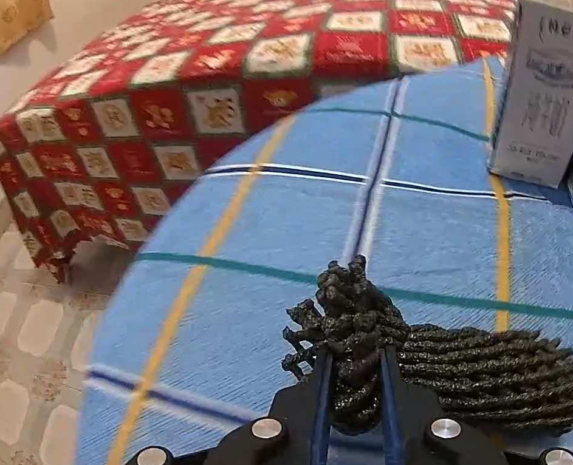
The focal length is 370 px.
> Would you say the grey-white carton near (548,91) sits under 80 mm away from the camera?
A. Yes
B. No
B. No
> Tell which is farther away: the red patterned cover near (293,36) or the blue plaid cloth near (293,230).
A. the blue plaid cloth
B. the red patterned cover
B. the red patterned cover
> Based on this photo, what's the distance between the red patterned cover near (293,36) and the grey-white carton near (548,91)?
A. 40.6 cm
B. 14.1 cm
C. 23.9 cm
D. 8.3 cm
A. 40.6 cm
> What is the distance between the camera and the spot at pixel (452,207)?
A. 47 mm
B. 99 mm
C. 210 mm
C. 210 mm
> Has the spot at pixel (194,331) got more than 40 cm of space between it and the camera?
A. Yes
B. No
B. No
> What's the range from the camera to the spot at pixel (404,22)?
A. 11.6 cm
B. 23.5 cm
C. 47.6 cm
C. 47.6 cm
